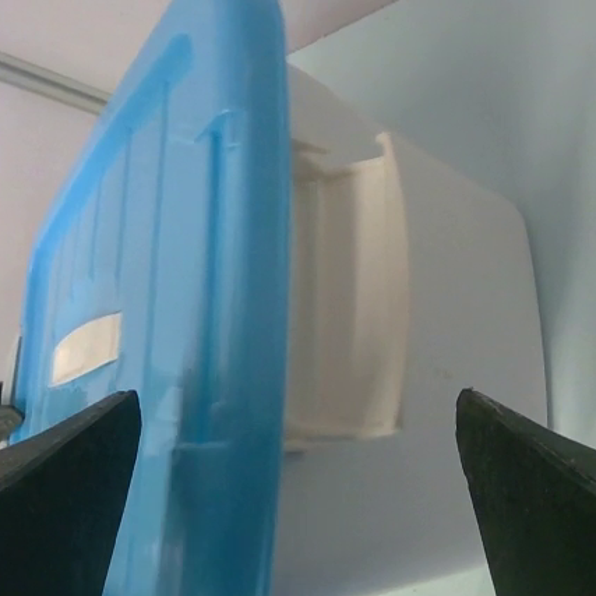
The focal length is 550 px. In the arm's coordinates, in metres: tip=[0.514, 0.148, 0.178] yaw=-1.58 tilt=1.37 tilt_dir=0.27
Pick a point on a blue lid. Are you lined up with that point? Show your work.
Blue lid: pixel (159, 258)
Going straight down, the gripper lands at: (296, 400)
Offset right in the picture ~ -0.049 m
Offset up in the picture ~ 0.057 m
Picture right, in the arm's axes = (cos(yaw), sin(yaw)) = (cos(-1.58), sin(-1.58)) = (-0.009, -1.000)
Picture up, in the arm's axes = (-sin(yaw), cos(yaw)) = (1.000, -0.009)
Move = offset right * picture right + offset up * picture up = -0.049 * (-0.009, -1.000) + 0.057 * (1.000, -0.009) = (0.057, 0.048) m
New position = tip + move = (0.514, 0.148) + (0.057, 0.048) = (0.571, 0.196) m
Distance to move = sqrt(0.057**2 + 0.048**2) = 0.075 m
Lined up (within 0.02 m)? 0.075 >= 0.02, so no
